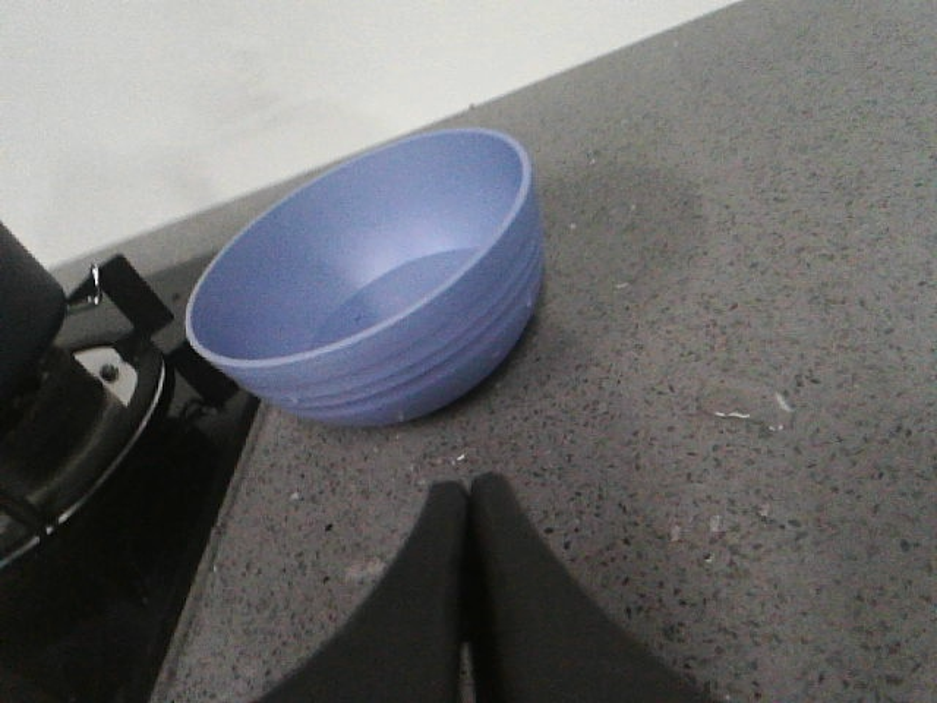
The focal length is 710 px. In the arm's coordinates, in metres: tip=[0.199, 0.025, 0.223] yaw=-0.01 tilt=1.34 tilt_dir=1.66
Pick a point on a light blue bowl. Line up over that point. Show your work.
Light blue bowl: pixel (382, 289)
Spot straight below the gripper: below the picture
Offset right in the picture ~ -0.074 m
Offset up in the picture ~ 0.222 m
Picture right, in the arm's axes = (cos(yaw), sin(yaw)) = (cos(-0.01), sin(-0.01)) = (1.000, -0.010)
Picture up, in the arm's axes = (-sin(yaw), cos(yaw)) = (0.010, 1.000)
Move = offset right * picture right + offset up * picture up = -0.074 * (1.000, -0.010) + 0.222 * (0.010, 1.000) = (-0.072, 0.223) m
Goal = tip + move = (0.199, 0.025) + (-0.072, 0.223) = (0.127, 0.248) m
Length of the move = sqrt((-0.072)**2 + 0.223**2) = 0.234 m
Lined up before moving (within 0.02 m)? 0.234 >= 0.02, so no
